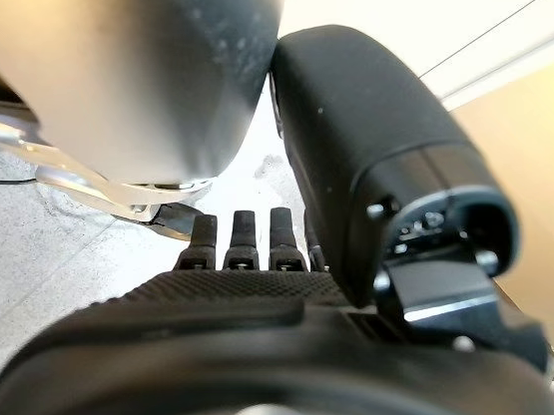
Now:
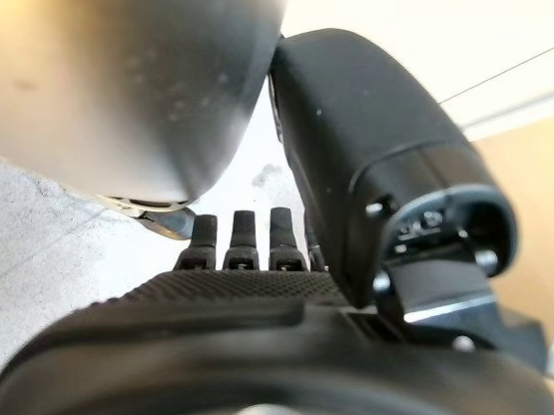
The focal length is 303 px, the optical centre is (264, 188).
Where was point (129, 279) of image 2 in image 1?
hidden
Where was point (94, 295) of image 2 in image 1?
hidden
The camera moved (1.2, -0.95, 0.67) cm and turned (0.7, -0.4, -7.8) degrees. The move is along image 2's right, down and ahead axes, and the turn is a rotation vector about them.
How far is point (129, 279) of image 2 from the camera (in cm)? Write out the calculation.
Same point in image 1: hidden, so can't triangulate
Estimated depth ≈ 52.8 cm
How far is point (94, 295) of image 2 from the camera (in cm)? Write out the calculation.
Same point in image 1: hidden, so can't triangulate
Estimated depth ≈ 51.2 cm
